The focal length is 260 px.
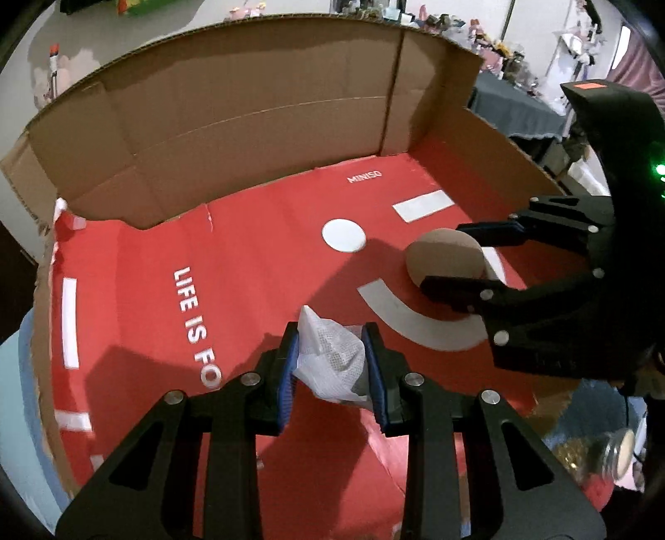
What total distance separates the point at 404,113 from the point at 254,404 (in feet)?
0.82

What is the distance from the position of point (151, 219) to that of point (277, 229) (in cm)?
10.9

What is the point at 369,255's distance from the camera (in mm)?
179

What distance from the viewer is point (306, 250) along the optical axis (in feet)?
0.58

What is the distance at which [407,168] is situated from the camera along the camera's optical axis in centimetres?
24.0

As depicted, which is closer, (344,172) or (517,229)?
(517,229)

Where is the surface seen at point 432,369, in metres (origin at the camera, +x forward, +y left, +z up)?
(0.139, -0.063, -0.063)

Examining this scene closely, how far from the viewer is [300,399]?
0.12 meters

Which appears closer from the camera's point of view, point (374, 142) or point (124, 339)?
point (124, 339)

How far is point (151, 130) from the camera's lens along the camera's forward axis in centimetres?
11.9

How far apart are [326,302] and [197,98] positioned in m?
0.16

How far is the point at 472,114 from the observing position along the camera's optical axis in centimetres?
18.5

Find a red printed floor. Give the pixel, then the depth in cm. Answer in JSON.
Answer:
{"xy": [258, 249], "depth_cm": 17.3}

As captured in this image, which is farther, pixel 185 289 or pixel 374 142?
pixel 374 142

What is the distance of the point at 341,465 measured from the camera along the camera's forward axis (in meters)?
0.10

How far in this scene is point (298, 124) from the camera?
6.90 inches

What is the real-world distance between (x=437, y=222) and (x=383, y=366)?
162mm

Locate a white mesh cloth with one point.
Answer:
(333, 359)

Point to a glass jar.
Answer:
[603, 453]

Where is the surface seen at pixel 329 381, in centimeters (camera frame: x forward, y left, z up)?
(9.3, 0.0, -4.5)
